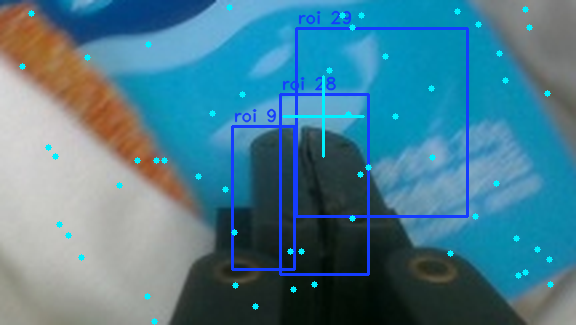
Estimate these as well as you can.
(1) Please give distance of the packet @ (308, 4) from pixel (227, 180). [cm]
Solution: 4.9 centimetres.
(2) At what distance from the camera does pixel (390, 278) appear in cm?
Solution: 6.9 centimetres.
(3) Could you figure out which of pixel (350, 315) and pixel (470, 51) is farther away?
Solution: Pixel (470, 51).
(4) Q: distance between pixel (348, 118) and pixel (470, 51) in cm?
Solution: 3.5 centimetres.
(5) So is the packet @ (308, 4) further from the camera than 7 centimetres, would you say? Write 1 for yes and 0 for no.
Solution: 1
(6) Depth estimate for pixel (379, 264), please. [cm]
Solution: 7.4 centimetres.
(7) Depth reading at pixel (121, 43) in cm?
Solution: 12.5 centimetres.
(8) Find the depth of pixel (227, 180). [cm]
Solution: 10.6 centimetres.
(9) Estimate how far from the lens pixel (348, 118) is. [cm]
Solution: 12.2 centimetres.
